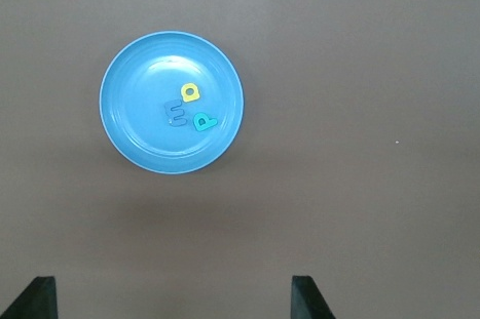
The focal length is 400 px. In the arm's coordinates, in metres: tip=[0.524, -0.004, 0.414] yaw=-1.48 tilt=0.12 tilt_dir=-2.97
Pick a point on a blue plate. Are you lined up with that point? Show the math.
Blue plate: at (171, 96)
Where the gripper would land: (190, 117)
Gap right in the picture ≈ -0.026 m
Gap up in the picture ≈ 0.031 m
Picture right, in the arm's axes = (cos(yaw), sin(yaw)) = (cos(-1.48), sin(-1.48)) = (0.091, -0.996)
Picture up, in the arm's axes = (-sin(yaw), cos(yaw)) = (0.996, 0.091)
Move = gap right × picture right + gap up × picture up = -0.026 × (0.091, -0.996) + 0.031 × (0.996, 0.091) = (0.029, 0.029) m
Target = tip + move = (0.524, -0.004) + (0.029, 0.029) = (0.553, 0.025) m
Length of the move = √(0.029² + 0.029²) = 0.041 m
Lined up (within 0.02 m)? 0.041 ≥ 0.02, so no
